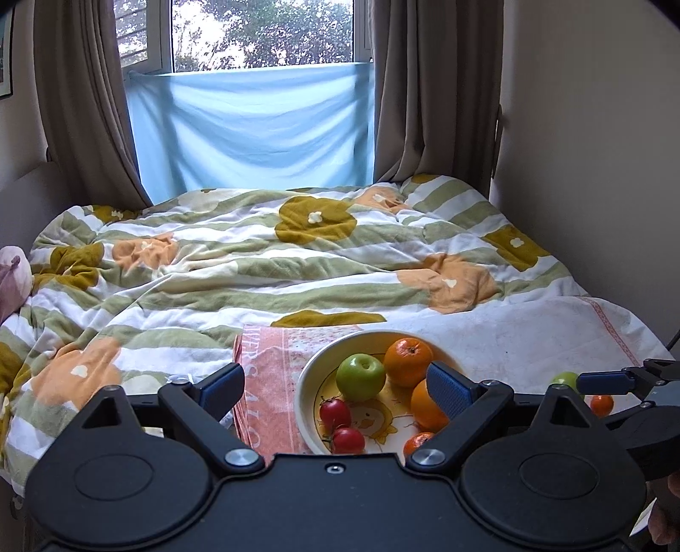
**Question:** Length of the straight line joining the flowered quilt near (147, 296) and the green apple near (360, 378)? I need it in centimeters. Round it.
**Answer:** Approximately 71 centimeters.

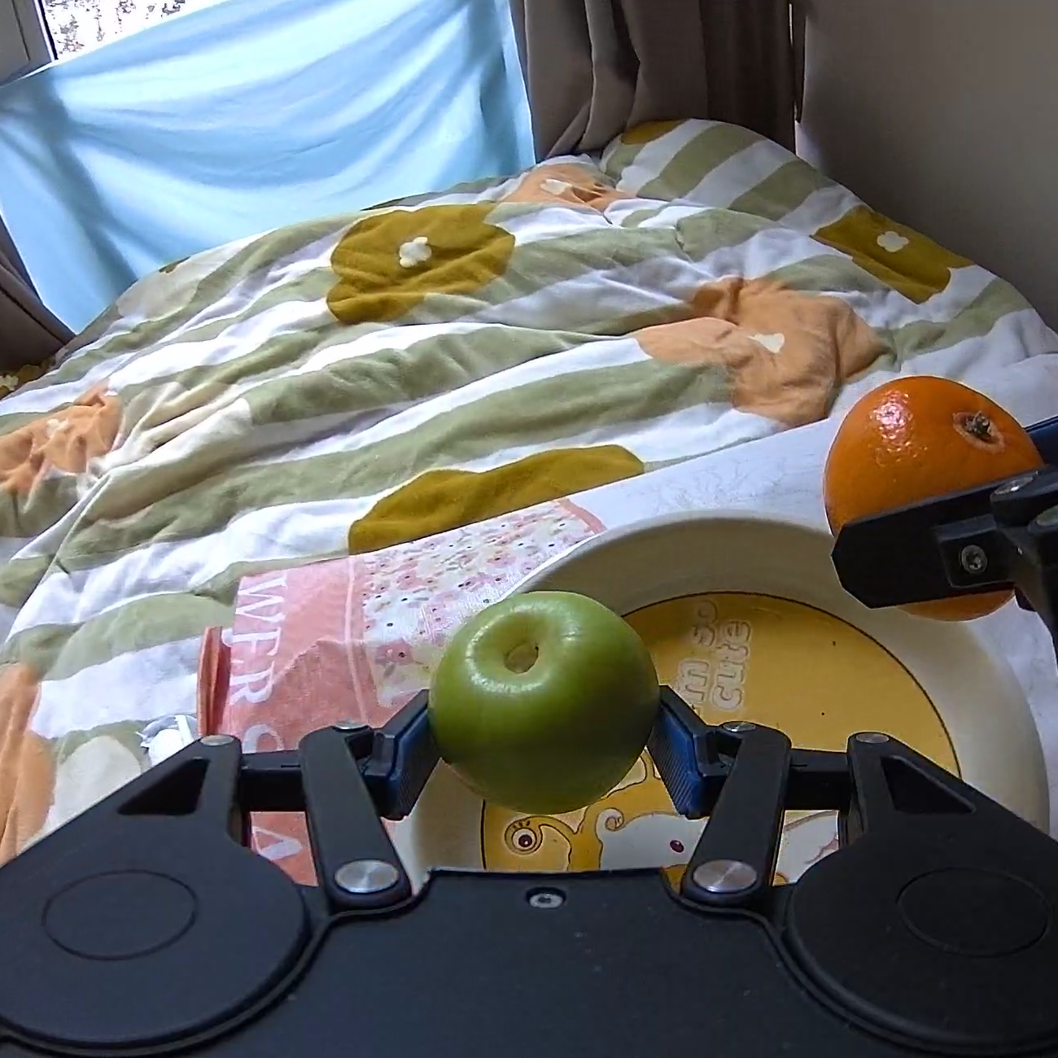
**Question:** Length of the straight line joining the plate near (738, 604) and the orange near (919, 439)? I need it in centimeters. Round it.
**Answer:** Approximately 12 centimeters.

